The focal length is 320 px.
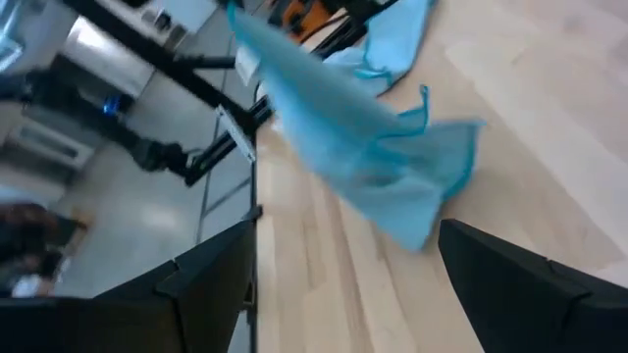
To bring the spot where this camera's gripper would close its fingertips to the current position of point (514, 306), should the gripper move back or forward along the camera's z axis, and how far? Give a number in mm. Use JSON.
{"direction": "back", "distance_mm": 38}

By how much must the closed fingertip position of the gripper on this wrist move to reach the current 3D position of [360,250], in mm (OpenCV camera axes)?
(49, 74, 300)

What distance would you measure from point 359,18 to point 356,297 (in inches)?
21.09

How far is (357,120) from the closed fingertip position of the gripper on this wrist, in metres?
0.181

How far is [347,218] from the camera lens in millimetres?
450

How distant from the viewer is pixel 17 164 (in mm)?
5281

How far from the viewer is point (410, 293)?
338 mm

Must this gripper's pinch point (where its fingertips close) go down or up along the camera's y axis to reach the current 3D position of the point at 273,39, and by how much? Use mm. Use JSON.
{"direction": "up", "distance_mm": 131}

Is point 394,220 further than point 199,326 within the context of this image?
Yes

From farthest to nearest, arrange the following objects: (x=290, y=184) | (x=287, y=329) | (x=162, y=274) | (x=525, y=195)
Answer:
(x=290, y=184) → (x=287, y=329) → (x=525, y=195) → (x=162, y=274)

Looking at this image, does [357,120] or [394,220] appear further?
[394,220]

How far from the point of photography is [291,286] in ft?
1.520

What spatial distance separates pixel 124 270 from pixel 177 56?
3.614 meters

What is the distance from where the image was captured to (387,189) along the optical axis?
1.045ft

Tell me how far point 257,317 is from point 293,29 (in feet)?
6.931

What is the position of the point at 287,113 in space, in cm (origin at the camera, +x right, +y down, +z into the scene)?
(-2.2, -5.6, 26.9)

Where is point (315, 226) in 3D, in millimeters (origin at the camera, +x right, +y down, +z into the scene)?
(2, 74, 488)

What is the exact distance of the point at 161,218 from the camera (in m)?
3.466

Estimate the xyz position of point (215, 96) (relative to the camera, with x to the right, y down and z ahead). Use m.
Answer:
(-0.223, -0.186, 0.712)

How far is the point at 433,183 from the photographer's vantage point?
0.325m

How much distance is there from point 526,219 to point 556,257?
42mm

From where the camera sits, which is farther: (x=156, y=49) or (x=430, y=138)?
(x=156, y=49)

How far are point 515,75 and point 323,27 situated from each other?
0.535m

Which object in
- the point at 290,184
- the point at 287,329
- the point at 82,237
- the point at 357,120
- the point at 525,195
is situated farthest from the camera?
the point at 82,237

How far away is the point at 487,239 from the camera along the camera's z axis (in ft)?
0.282

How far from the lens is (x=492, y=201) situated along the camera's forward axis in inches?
12.76

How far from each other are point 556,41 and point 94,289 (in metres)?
4.835
